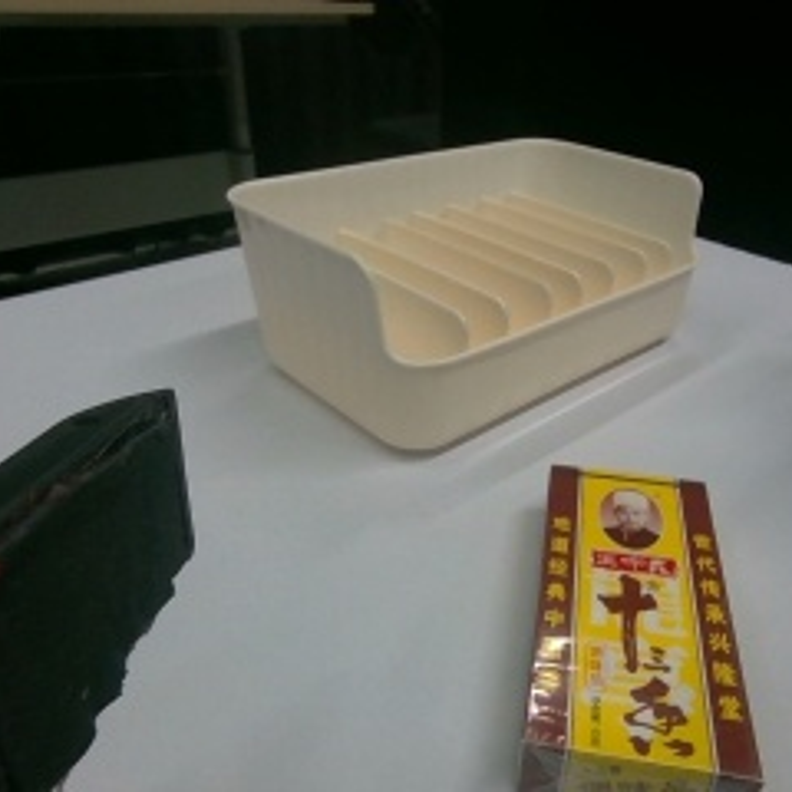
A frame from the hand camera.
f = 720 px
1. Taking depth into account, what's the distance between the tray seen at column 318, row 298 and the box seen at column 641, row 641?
18.6 cm.
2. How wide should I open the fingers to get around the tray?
23.6 cm.
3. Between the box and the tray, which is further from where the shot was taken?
The tray.
